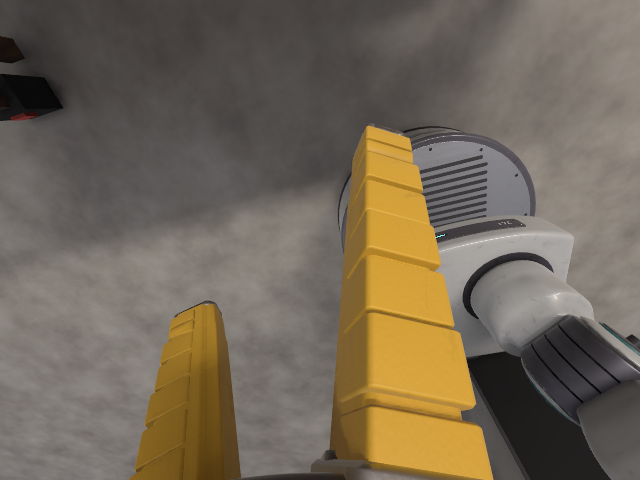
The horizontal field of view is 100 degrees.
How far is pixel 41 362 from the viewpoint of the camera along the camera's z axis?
144.4cm

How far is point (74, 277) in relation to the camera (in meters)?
1.19

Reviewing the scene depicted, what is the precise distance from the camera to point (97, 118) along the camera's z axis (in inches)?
34.99

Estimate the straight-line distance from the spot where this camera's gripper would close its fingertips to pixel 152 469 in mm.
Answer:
91

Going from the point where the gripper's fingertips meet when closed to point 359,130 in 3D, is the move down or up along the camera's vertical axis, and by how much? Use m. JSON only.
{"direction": "up", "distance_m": 0.393}

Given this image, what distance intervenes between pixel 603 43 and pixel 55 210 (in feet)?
6.36

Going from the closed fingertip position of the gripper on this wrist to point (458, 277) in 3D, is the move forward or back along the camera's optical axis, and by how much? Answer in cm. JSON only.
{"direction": "forward", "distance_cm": 32.4}

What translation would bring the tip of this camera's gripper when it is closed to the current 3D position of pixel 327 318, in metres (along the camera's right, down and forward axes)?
(0.033, 0.355, 1.149)

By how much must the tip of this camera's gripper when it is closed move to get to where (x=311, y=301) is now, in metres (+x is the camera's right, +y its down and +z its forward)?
(-0.043, 0.262, 1.102)

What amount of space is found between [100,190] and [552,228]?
1.34 meters

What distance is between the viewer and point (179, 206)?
3.378 ft

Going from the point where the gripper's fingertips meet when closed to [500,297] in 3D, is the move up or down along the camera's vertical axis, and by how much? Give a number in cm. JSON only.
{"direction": "down", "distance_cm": 6.4}

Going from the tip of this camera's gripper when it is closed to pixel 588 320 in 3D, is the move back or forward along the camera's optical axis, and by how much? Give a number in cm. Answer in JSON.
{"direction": "forward", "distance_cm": 18.6}

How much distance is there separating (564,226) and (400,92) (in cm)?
85.1

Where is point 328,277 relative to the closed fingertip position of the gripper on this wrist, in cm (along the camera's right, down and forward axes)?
(3.4, 14.2, 103.9)

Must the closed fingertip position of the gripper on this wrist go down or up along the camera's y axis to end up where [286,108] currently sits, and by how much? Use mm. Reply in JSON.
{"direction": "up", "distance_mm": 452}

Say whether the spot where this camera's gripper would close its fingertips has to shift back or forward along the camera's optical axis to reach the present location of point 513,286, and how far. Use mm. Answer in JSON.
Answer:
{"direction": "forward", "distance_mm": 261}

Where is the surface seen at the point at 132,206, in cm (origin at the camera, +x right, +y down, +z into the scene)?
(-72.3, -12.9, 103.1)

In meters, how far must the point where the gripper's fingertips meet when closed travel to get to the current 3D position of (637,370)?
0.36

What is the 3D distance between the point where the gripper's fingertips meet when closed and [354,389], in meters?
0.10
